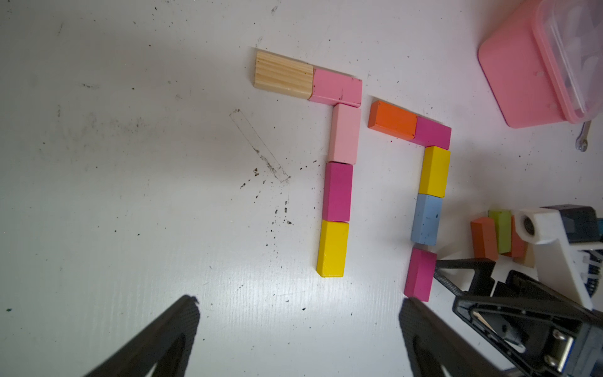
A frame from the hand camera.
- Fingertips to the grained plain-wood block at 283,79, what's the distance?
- Approx. 19.5 centimeters.
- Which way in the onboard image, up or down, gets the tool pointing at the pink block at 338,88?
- Up.
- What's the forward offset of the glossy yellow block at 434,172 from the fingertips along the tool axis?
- Approx. 19.2 centimeters.
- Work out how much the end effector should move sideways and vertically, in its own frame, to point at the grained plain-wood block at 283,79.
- Left 1.7 centimeters; up 8.4 centimeters.
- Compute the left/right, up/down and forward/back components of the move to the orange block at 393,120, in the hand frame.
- Right 11.3 centimeters; up 4.2 centimeters; forward 19.9 centimeters.
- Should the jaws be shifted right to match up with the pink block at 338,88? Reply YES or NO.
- YES.
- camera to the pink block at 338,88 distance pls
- Approx. 23.1 centimeters.
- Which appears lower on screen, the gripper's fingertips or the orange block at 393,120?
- The gripper's fingertips.
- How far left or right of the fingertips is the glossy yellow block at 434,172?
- Right 17.5 centimeters.
